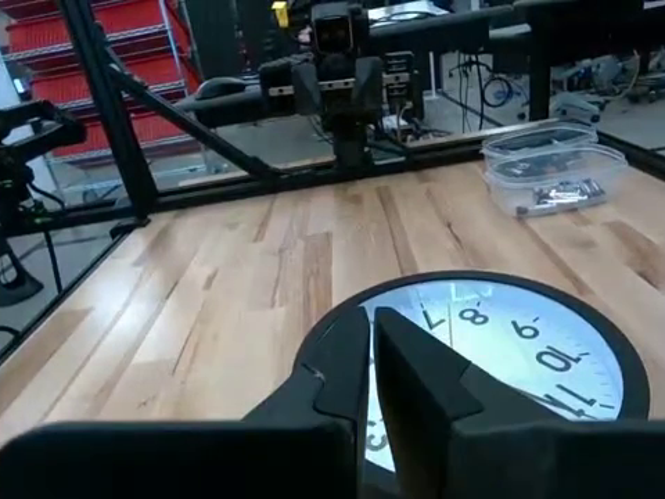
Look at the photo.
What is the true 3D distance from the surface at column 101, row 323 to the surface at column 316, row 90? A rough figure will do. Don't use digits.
thirty-four centimetres
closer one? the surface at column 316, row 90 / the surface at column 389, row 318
the surface at column 389, row 318
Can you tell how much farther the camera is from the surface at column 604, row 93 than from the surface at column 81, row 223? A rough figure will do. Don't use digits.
three hundred twenty-eight centimetres
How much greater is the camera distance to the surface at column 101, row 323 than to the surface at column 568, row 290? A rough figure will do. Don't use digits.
nine centimetres
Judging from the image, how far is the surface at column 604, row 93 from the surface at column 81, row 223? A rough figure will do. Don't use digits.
four hundred sixty centimetres
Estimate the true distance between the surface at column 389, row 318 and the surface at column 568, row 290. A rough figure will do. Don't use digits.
thirty-four centimetres
